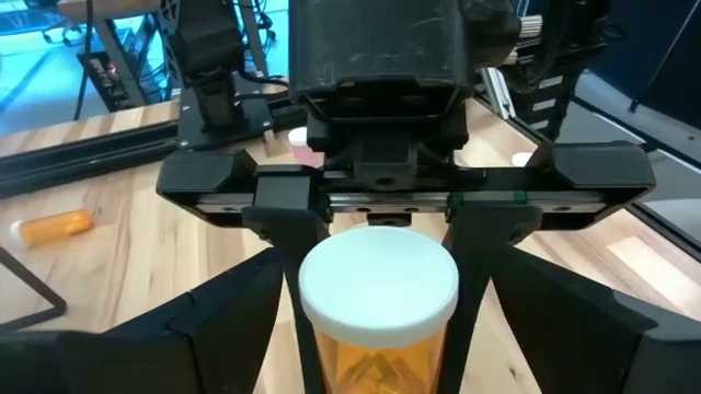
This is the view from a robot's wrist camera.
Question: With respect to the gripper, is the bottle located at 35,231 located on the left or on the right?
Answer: Left

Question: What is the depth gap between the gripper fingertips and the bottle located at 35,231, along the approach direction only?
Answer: 9.3 in

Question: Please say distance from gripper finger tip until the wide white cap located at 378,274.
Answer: 0.4 in

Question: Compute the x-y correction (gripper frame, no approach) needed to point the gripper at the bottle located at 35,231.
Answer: Left 13.6 in, down 4.0 in

